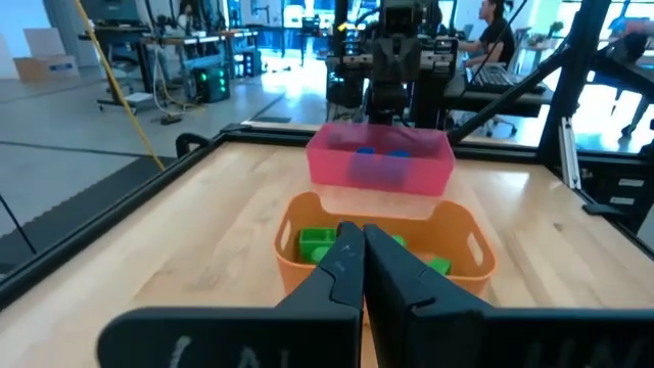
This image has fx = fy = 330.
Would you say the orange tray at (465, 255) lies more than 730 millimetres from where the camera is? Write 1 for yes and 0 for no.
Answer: 0
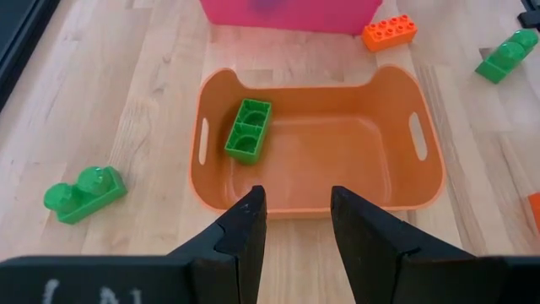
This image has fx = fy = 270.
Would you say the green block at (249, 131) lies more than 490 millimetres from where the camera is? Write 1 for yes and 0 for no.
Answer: 0
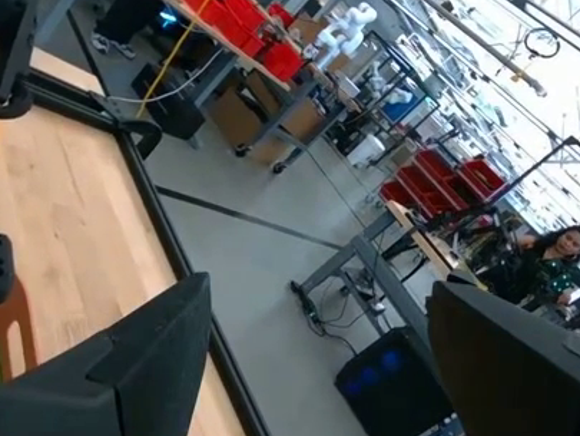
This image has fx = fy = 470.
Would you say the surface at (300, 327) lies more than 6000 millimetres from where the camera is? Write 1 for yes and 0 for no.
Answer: 0
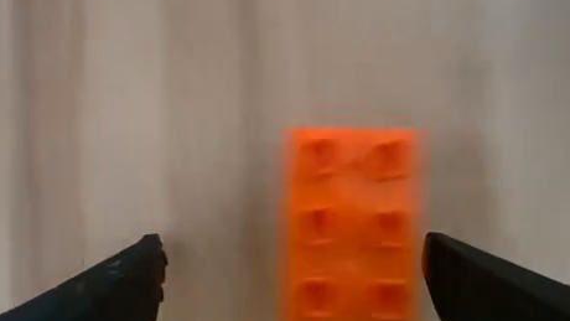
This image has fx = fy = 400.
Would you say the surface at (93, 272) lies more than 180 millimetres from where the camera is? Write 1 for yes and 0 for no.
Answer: 0
